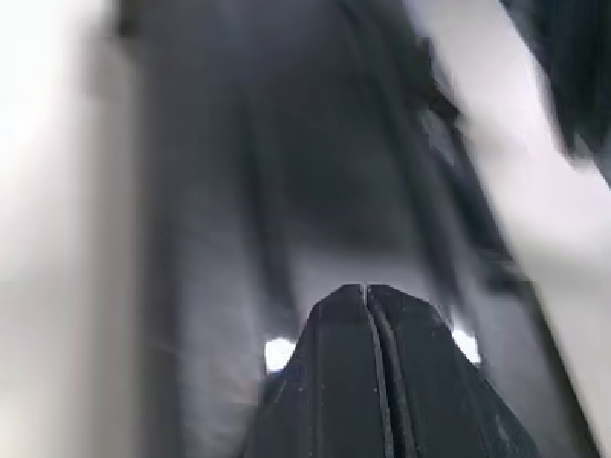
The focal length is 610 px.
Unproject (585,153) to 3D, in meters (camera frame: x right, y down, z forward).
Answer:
(0.065, -0.017, 0.139)

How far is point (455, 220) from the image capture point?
0.122m

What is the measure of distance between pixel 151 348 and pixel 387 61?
9.3 cm

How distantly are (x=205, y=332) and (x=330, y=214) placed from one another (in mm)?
35

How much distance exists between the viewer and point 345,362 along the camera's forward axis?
0.230 ft

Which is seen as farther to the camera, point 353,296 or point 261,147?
point 261,147

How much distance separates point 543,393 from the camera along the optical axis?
4.48 inches

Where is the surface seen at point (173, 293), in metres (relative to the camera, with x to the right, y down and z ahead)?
(-0.021, 0.011, 0.097)

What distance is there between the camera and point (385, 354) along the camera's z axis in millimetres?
71

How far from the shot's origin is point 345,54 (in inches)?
5.75

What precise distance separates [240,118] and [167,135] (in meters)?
0.015

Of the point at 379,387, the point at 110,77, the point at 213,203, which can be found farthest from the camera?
the point at 110,77

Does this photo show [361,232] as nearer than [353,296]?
No

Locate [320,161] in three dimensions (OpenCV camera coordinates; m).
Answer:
(0.003, -0.014, 0.122)

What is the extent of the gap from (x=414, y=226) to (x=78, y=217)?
7.2 centimetres

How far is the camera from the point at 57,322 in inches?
4.58

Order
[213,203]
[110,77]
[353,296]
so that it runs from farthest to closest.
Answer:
1. [110,77]
2. [213,203]
3. [353,296]

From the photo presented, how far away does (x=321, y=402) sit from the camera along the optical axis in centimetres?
6.5

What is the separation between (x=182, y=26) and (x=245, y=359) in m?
0.084

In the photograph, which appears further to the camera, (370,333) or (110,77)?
(110,77)

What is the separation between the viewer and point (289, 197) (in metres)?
0.114

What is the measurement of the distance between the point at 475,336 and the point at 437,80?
0.070 metres

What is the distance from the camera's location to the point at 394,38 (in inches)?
6.19
